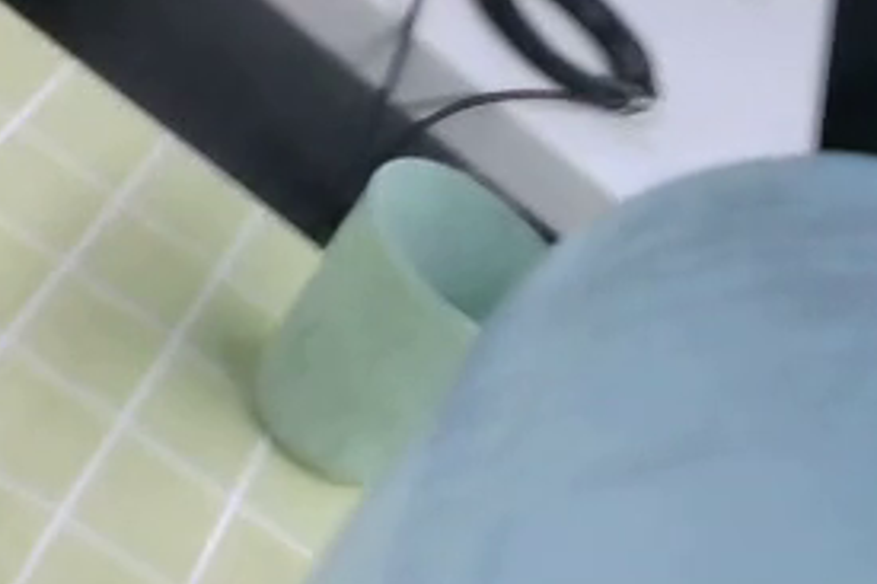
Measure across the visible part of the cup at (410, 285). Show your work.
Physical size ≈ 11.6 cm
Edges: (293, 458), (478, 186)
Size in pixels = √((478 − 293)² + (458 − 186)²) = 329 px
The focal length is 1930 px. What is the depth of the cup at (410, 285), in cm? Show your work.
Depth = focal length × physical size / size in pixels = 1930 × 11.6 / 329 = 68.0 cm
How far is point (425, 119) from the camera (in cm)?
103.2
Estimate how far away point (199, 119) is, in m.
2.805
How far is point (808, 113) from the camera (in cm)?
138.7
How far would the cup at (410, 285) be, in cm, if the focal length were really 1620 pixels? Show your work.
Depth = focal length × physical size / size in pixels = 1620 × 11.6 / 329 = 57.1 cm
